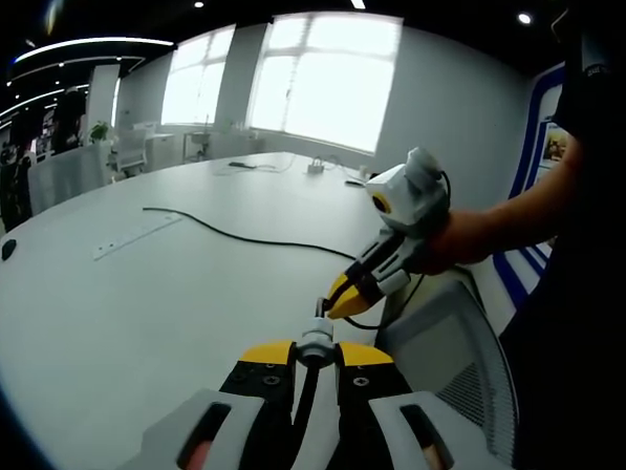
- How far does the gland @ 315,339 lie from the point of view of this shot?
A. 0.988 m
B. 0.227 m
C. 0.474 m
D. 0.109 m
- D. 0.109 m
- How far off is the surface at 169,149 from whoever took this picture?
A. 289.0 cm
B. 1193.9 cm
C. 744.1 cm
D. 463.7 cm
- A. 289.0 cm
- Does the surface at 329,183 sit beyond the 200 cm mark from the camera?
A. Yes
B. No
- B. No
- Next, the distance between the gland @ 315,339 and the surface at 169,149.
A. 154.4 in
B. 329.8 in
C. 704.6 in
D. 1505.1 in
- A. 154.4 in
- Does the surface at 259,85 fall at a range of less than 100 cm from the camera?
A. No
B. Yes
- A. No
